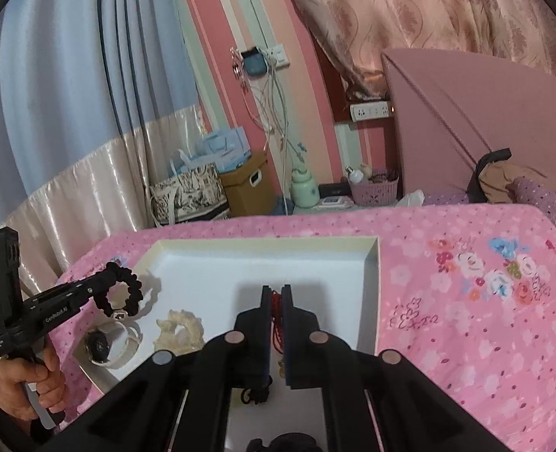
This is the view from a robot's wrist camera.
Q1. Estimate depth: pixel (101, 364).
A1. 180 mm.

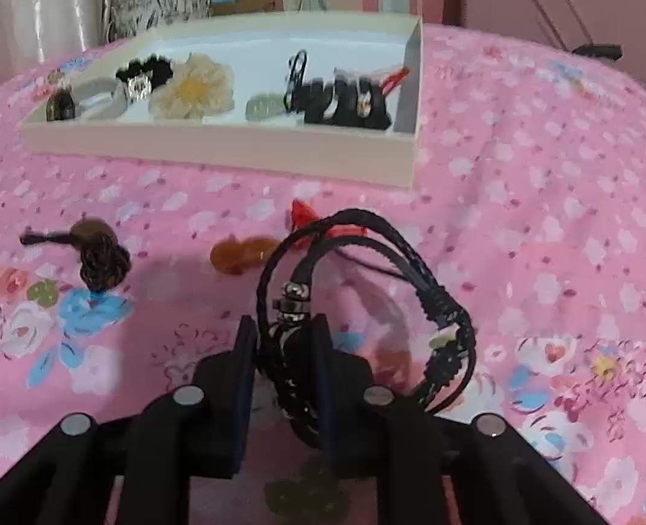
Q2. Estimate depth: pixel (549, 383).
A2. 119 mm.

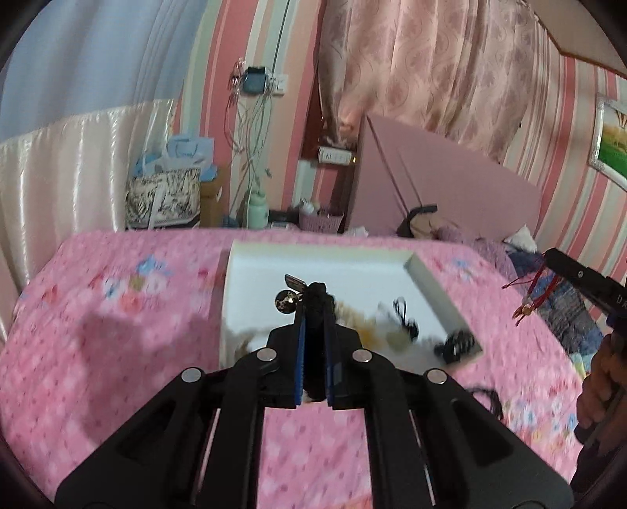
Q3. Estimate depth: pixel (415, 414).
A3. 63 mm.

